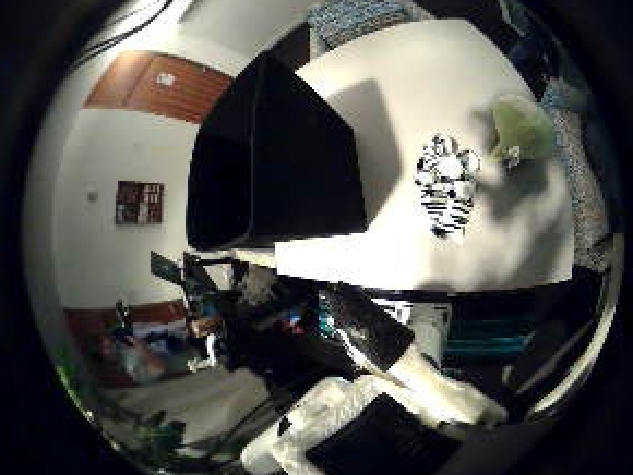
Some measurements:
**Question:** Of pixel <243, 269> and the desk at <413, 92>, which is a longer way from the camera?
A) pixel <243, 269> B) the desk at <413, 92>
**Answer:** A

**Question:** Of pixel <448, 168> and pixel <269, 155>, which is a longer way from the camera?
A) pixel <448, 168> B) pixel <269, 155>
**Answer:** A

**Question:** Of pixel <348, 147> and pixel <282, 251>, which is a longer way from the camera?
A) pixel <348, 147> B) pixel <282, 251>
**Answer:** B

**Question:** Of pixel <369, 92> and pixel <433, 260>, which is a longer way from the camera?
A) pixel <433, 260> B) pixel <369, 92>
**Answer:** B

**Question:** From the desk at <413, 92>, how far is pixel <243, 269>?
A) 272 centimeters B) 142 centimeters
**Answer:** A

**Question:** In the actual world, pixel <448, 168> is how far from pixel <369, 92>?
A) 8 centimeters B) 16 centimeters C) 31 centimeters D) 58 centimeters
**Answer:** C

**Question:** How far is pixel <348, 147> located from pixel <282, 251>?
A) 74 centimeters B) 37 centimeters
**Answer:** B

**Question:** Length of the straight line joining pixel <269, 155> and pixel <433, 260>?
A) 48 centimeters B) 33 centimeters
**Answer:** B

